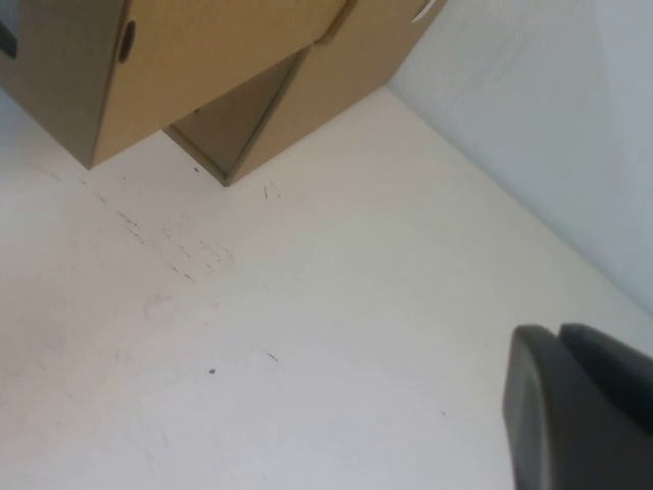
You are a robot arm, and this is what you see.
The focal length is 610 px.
[request] How far into the scene is pixel (358, 119), counting from the camera? Write numbers in words.
[reply] Sixty-seven centimetres.
[request] Depth ordering question: pixel (304, 322) in front of pixel (172, 119) relative to the camera? Yes or no?
[reply] No.
[request] If I'm looking through this camera, how far away is pixel (453, 95)? Write numbers in words.
[reply] Seventy centimetres.
[request] In terms of depth, which comes first from the camera: pixel (370, 132) or pixel (317, 213)?
[reply] Pixel (317, 213).
[request] Can you measure pixel (453, 95) to pixel (358, 119)? Write numbers in words.
[reply] Twelve centimetres.
[request] I need the actual distance from pixel (370, 132) to pixel (172, 119), not the on-screen one. Write numbers in words.
[reply] Forty centimetres.
[request] What's the depth to pixel (595, 442)? Write numbers in words.
[reply] Seven centimetres.
